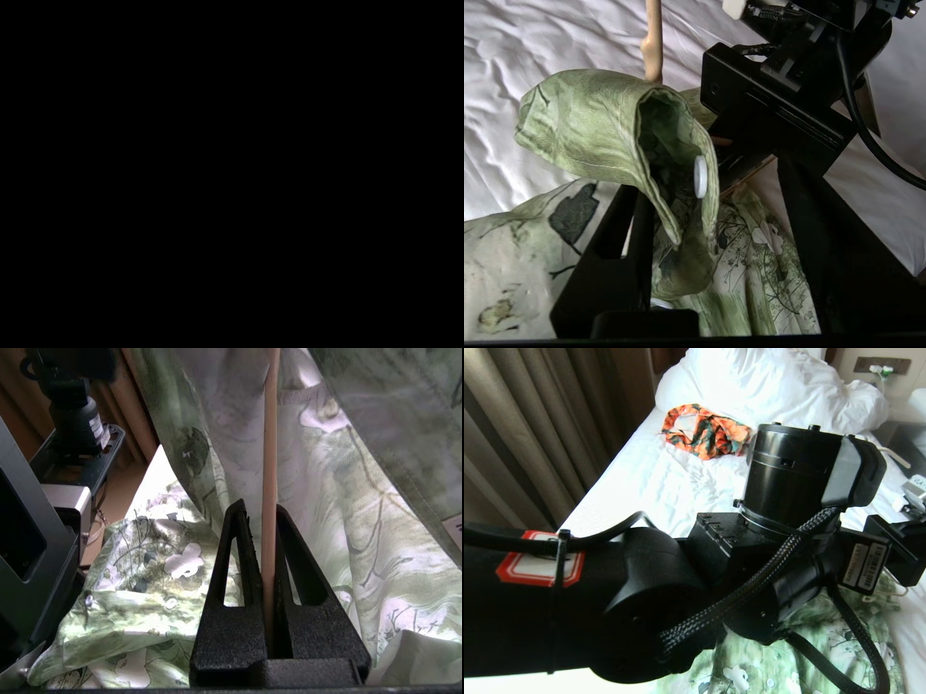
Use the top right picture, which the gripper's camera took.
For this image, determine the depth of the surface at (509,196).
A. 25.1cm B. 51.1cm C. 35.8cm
C.

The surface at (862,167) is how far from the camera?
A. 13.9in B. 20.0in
B.

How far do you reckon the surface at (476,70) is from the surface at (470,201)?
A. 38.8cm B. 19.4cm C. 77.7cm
B.

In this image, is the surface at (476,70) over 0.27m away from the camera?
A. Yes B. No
A.

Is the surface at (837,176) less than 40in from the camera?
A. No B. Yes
B.

